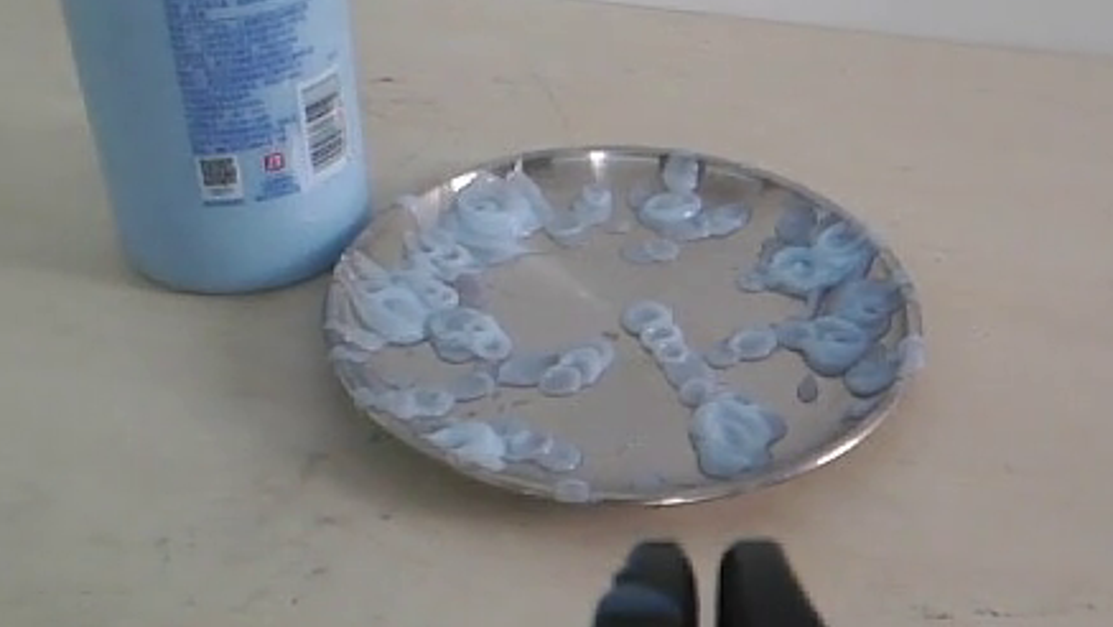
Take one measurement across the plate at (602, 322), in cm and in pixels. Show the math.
Physical size ≈ 19.9 cm
Edges: (324, 326), (920, 326)
Apparent size = 920 − 324 = 596 px
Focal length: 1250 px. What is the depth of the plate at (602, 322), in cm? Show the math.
Distance = focal length × physical size ÷ apparent size = 1250 × 19.9 ÷ 596 = 41.7 cm
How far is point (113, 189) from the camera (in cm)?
43.2
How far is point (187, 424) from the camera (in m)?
0.387
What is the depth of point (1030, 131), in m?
0.591
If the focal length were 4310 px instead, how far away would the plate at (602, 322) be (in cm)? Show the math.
Distance = focal length × physical size ÷ apparent size = 4310 × 19.9 ÷ 596 = 143.9 cm
